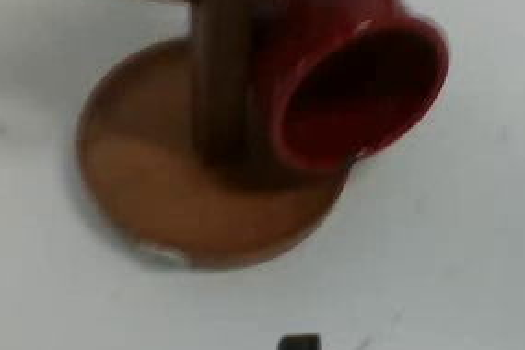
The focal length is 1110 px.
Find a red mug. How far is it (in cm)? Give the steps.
Pixel: (349, 70)
Edges: (254, 56), (447, 69)
Size in the image = √((447 - 254)² + (69 - 56)²) = 193 px
True size ≈ 9.6 cm
Distance from the camera = focal length × true size / size in the image = 1110 × 9.6 / 193 = 55.2 cm
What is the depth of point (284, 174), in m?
0.598
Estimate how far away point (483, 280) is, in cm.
59.7
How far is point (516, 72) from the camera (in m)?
0.671
